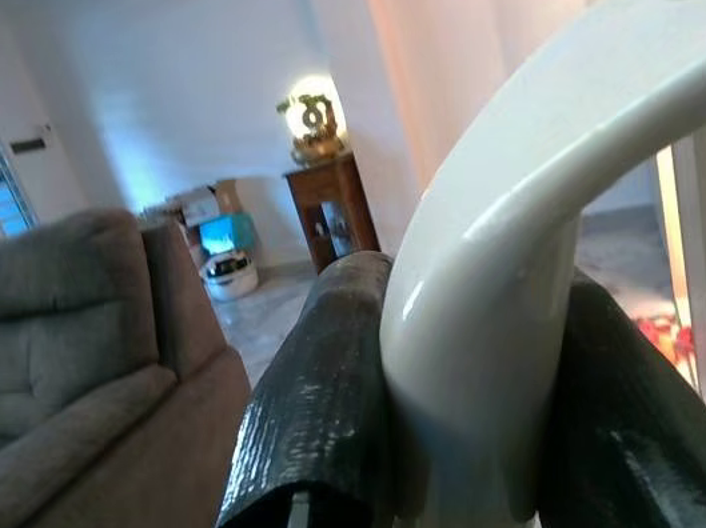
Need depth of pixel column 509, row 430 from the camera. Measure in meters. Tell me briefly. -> Pixel column 509, row 430 sits about 0.060 meters away.
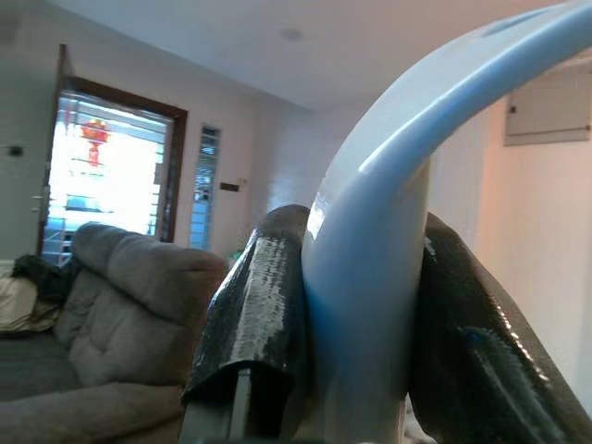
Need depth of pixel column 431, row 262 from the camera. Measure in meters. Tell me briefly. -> Pixel column 431, row 262 sits about 0.064 meters away.
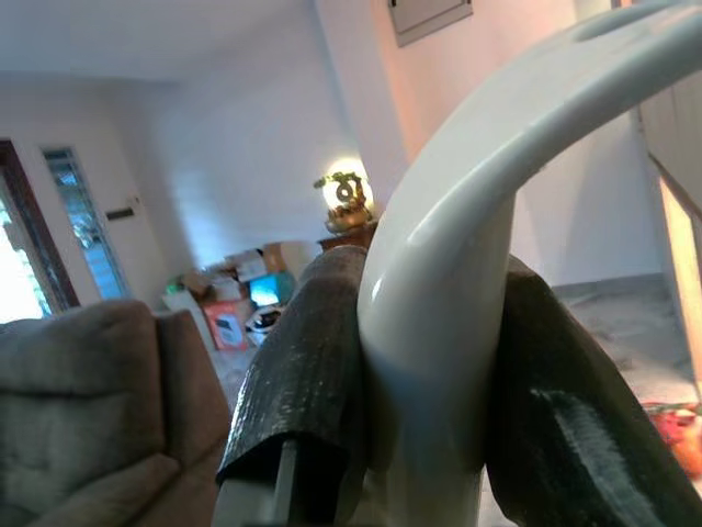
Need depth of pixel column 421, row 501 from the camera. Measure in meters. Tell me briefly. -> Pixel column 421, row 501 sits about 0.072 meters away.
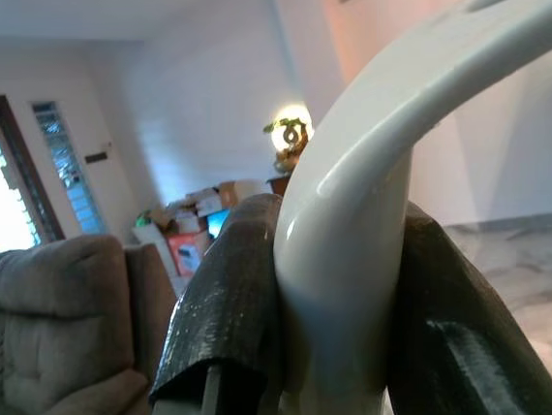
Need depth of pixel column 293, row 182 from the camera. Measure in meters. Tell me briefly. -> Pixel column 293, row 182 sits about 0.064 meters away.
